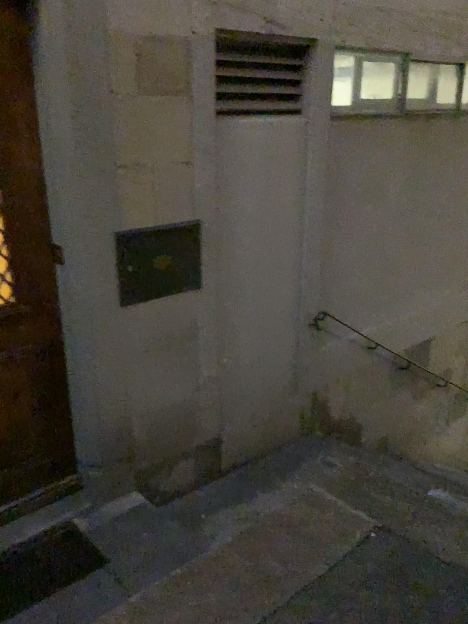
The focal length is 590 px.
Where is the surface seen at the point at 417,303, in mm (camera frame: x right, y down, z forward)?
(1427, -69, 4612)

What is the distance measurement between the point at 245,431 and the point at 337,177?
163 centimetres

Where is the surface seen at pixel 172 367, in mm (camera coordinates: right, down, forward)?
(-317, 285, 3061)

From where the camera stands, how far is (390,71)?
12.6ft

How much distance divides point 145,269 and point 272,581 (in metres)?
1.51

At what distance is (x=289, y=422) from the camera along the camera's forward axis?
152 inches

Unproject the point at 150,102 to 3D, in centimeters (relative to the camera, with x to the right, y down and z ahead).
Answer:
(-36, -91, 257)

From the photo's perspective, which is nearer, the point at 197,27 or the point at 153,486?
the point at 197,27

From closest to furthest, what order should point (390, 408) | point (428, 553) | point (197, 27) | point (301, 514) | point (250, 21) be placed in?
1. point (428, 553)
2. point (301, 514)
3. point (197, 27)
4. point (250, 21)
5. point (390, 408)

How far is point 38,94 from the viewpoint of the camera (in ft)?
7.69

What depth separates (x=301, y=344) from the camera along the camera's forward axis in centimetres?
370

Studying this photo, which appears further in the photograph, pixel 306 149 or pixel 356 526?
pixel 306 149

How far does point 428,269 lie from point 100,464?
298 cm

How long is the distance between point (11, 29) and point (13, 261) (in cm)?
90

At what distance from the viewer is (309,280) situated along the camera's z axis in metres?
3.59

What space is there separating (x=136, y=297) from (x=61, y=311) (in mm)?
348

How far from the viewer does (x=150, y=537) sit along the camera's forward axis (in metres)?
2.74

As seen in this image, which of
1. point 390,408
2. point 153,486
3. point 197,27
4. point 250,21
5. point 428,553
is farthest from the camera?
point 390,408

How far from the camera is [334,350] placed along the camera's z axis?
398 cm

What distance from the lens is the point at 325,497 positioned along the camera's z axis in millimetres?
2216

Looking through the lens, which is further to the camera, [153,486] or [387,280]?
[387,280]

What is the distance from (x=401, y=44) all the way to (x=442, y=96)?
2.02 ft

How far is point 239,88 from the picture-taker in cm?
296
